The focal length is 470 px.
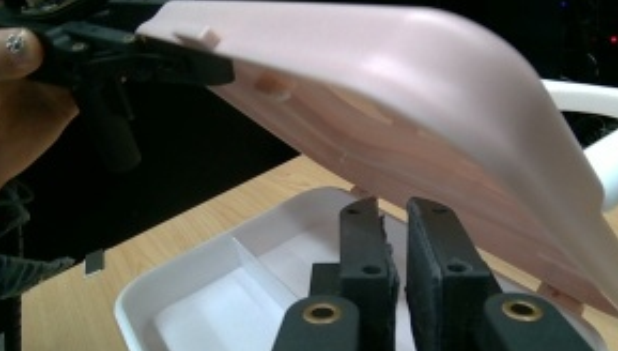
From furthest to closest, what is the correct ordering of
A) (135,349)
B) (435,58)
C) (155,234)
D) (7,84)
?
(155,234), (7,84), (135,349), (435,58)

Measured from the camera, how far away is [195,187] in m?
1.162

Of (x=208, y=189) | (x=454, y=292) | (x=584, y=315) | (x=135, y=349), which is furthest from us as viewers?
(x=208, y=189)

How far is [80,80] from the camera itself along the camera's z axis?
0.232 metres

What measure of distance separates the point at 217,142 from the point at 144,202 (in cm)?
21.8

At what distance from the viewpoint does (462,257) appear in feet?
0.255

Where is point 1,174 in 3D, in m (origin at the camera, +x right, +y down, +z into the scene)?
(-0.191, 0.000, 0.310)

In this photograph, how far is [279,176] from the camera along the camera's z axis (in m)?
0.653

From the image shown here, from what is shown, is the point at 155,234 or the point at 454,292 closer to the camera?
the point at 454,292

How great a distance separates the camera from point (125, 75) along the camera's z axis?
0.768ft

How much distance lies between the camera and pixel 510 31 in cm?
160.2

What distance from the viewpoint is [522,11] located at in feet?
5.116

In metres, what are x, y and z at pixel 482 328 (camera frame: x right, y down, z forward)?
(0.027, 0.023, 0.068)

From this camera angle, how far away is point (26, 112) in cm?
30.2

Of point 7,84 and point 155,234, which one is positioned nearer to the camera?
point 7,84

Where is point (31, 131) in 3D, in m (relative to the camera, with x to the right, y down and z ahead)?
(-0.172, -0.027, 0.308)

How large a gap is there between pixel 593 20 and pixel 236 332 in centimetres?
206.9

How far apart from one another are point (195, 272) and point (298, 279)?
0.064 meters

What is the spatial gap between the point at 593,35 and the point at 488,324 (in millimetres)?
2150

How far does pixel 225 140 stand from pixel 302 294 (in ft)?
3.094

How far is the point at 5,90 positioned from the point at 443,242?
27.9 centimetres

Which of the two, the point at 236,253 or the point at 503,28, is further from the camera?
the point at 503,28

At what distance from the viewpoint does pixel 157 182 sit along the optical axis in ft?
3.639
